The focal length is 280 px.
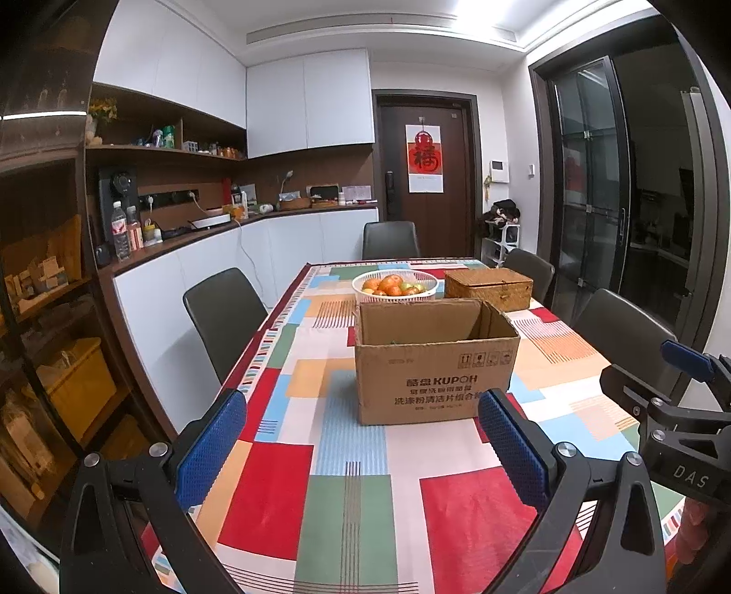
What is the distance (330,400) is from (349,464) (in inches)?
5.74

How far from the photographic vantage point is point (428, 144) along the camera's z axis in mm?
2256

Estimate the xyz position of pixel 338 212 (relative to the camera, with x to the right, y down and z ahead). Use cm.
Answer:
(-18.2, -76.2, 207.6)

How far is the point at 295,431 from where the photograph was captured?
414mm

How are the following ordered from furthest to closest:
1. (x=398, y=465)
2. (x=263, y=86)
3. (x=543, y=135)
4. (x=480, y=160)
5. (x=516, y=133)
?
(x=480, y=160) → (x=516, y=133) → (x=263, y=86) → (x=543, y=135) → (x=398, y=465)

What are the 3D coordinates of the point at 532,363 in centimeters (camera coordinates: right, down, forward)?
(37.1, 11.4, 52.4)

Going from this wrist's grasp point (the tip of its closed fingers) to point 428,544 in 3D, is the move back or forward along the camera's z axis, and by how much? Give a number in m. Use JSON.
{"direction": "forward", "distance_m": 0.098}

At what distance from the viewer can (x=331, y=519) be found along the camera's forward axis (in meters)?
0.27

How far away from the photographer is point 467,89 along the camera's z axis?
185.8cm

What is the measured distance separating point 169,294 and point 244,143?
169.9 cm

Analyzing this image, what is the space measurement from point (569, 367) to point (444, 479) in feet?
1.32

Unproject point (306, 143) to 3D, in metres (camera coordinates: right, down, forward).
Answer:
(-0.428, -1.276, 1.845)

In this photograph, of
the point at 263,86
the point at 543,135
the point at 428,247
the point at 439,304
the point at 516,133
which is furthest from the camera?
the point at 428,247

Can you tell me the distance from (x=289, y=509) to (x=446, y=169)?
2.76 meters

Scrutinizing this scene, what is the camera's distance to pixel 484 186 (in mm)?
2234

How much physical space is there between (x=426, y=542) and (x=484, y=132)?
281.3cm

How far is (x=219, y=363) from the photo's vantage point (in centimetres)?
85.4

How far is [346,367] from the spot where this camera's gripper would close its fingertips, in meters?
0.45

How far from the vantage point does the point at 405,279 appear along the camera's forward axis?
947 millimetres

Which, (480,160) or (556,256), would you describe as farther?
(480,160)

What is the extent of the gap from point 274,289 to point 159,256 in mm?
1316

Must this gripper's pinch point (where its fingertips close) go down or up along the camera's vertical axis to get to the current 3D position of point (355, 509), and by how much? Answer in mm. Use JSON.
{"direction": "down", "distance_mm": 210}

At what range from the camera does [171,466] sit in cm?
6.0

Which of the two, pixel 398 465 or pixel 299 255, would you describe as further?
pixel 299 255

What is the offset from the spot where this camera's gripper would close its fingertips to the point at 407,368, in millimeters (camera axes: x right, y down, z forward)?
(60, 42, 236)

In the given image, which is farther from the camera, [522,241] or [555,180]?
[522,241]

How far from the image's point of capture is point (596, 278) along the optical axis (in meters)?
1.33
